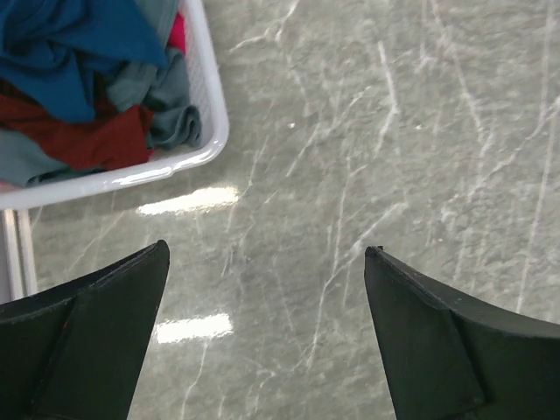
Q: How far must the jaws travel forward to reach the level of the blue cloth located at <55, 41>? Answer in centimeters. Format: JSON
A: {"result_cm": 18.2}
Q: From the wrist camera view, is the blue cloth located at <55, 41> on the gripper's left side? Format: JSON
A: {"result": true}
